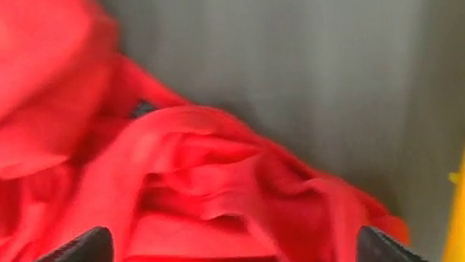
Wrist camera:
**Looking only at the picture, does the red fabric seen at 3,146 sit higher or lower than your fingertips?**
higher

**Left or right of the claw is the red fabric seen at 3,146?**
left

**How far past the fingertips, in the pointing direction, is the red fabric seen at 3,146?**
41 mm

